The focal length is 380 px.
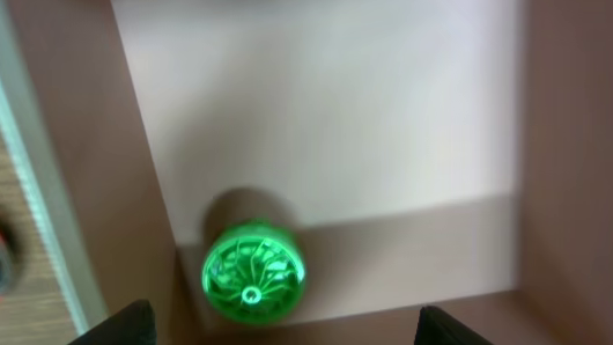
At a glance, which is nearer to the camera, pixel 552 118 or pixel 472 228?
pixel 552 118

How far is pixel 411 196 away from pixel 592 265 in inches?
3.15

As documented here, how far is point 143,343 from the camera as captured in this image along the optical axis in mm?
85

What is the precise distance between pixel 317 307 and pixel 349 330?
2.2 centimetres

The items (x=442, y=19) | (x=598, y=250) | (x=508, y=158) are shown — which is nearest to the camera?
(x=598, y=250)

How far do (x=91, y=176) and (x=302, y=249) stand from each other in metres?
0.11

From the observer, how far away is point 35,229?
192 millimetres

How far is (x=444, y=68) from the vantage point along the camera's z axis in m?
0.18

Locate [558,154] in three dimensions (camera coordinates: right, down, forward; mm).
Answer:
(111, -8, 170)

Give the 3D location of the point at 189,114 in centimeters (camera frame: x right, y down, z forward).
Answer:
(-5.7, -2.8, 18.1)

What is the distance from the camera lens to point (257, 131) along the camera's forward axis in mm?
185

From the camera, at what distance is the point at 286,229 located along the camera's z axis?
0.20 metres

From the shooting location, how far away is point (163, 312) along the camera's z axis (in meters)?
0.16

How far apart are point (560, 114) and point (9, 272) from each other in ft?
0.88

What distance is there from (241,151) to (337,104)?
0.05m

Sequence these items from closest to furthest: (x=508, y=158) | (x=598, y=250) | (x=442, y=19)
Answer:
(x=598, y=250)
(x=442, y=19)
(x=508, y=158)

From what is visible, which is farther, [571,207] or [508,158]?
[508,158]

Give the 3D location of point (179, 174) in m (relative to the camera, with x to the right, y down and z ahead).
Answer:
(-0.064, 0.001, 0.188)

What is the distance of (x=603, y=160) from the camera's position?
0.477ft

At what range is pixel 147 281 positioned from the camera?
0.15 metres

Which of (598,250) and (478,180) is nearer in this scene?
(598,250)

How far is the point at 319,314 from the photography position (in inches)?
8.46

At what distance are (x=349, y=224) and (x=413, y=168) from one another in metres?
0.04
